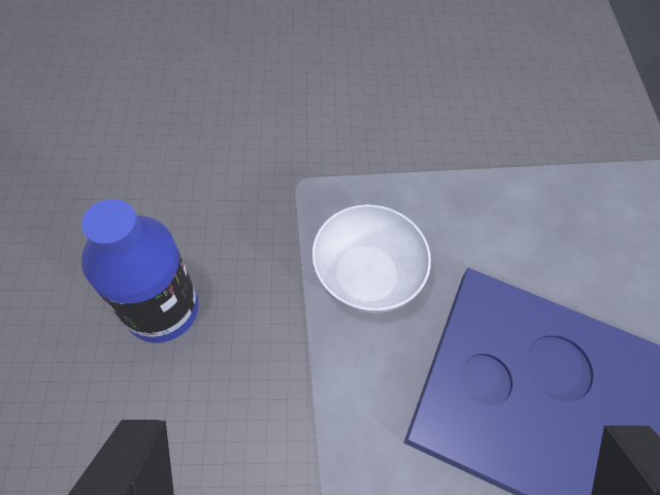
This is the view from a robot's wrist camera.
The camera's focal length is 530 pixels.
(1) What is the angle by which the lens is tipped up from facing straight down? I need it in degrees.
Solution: around 28 deg
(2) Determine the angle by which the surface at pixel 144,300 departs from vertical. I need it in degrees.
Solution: around 0 deg
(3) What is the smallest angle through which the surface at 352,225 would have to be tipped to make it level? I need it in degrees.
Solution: around 59 deg
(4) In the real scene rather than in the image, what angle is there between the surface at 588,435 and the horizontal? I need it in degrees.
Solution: around 0 deg
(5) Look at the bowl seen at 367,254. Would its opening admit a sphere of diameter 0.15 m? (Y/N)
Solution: N
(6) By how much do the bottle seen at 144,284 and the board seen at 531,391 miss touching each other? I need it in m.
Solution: around 0.18 m
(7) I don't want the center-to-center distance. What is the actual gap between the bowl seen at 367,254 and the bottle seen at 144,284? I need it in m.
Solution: around 0.09 m
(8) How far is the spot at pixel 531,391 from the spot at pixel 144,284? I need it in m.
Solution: around 0.28 m
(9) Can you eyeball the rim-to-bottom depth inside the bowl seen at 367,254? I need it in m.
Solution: around 0.03 m
